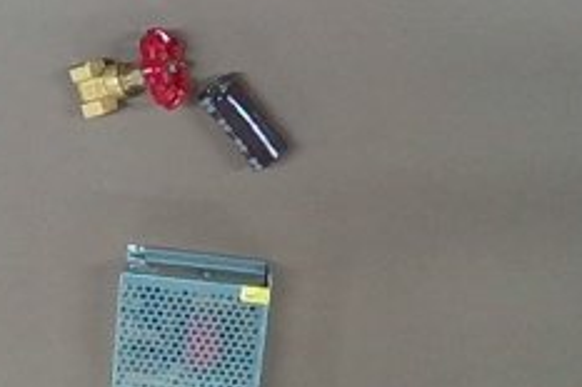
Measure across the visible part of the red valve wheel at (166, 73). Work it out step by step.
True span: about 4.9 cm
Edges: (166, 31), (166, 108)
Span in pixels = 108 - 31 = 77 px
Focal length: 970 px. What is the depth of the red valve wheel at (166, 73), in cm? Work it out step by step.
Depth = focal length * true span / span in pixels = 970 * 4.9 / 77 = 61.7 cm
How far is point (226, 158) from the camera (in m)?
0.654
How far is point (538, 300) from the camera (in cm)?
65.8
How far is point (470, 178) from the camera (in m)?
0.645
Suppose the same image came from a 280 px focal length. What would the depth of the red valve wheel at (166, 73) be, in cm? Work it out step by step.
Depth = focal length * true span / span in pixels = 280 * 4.9 / 77 = 17.8 cm
